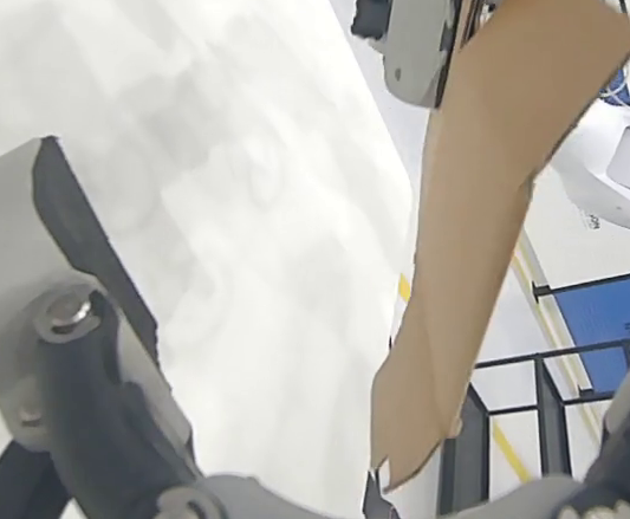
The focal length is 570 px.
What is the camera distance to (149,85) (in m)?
0.38

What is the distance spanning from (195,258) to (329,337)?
0.608ft

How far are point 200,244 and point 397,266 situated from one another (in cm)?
36.3

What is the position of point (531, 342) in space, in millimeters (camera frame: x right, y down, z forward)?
(1400, 546, 3666)

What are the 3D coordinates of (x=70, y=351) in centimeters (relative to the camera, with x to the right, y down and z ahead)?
(-3.1, 1.1, 7.8)

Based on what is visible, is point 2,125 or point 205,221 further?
point 205,221

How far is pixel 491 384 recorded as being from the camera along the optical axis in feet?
9.03

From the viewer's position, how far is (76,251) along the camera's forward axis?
9.2 centimetres

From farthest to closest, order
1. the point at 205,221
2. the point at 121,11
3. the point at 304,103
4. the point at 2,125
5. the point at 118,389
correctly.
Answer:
the point at 304,103 > the point at 205,221 > the point at 121,11 > the point at 2,125 > the point at 118,389

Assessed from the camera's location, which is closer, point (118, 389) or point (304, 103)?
point (118, 389)

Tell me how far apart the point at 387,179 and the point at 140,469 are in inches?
27.29

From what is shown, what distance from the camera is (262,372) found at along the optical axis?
1.451 ft

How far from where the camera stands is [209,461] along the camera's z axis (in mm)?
379

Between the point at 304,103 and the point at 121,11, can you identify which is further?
the point at 304,103

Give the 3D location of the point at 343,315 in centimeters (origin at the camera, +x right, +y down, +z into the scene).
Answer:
(2.8, 5.3, 57.1)

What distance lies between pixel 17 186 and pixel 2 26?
0.25 m

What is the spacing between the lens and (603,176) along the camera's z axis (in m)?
0.43

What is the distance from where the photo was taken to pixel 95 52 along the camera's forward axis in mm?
340

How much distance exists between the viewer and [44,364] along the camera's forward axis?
0.258 ft

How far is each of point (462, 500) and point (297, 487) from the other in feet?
6.35

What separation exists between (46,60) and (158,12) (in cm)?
11.3

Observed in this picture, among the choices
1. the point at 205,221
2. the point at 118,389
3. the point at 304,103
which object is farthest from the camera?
the point at 304,103

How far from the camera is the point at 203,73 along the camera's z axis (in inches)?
16.92
